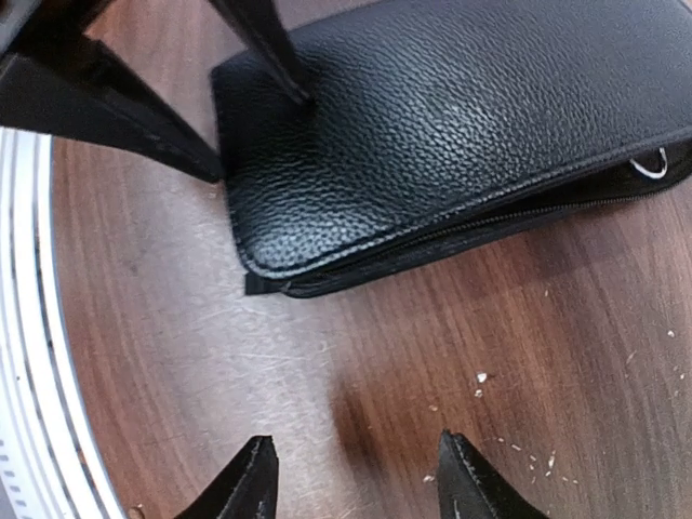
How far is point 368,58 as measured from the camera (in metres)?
0.113

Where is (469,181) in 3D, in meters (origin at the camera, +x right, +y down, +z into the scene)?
(0.034, -0.022, 0.099)

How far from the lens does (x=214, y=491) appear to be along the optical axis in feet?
0.206

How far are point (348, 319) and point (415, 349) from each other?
27mm

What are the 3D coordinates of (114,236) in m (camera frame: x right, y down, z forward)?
(-0.114, -0.010, 0.151)

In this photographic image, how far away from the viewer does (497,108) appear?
0.100m

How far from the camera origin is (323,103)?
0.373 feet

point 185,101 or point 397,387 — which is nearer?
point 397,387

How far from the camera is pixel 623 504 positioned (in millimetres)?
105

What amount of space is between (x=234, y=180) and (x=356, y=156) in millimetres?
43

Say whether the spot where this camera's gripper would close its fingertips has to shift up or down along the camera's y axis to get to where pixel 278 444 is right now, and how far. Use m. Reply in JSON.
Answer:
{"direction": "down", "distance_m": 0.019}

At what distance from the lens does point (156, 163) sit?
15.2cm

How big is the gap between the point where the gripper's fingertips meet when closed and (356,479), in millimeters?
44

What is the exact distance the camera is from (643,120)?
8.8cm

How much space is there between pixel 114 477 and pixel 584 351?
0.224 m

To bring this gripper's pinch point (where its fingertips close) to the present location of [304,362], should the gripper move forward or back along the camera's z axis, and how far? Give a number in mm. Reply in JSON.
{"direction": "forward", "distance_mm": 40}

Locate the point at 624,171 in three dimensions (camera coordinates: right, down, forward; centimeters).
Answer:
(10.4, -3.3, 11.1)

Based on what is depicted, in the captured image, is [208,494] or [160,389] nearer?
[208,494]

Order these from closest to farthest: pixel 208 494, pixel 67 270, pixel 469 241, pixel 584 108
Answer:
pixel 208 494 < pixel 584 108 < pixel 469 241 < pixel 67 270

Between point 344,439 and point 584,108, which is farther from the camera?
point 344,439

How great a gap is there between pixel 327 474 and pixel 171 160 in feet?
0.408

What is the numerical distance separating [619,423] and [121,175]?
253mm

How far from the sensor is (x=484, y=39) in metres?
0.106

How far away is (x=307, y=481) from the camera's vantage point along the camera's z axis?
0.126m

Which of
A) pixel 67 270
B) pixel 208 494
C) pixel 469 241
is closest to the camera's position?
pixel 208 494

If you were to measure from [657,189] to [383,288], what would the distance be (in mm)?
126

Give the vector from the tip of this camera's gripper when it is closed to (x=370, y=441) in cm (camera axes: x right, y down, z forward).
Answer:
(0.5, 1.4, 3.3)
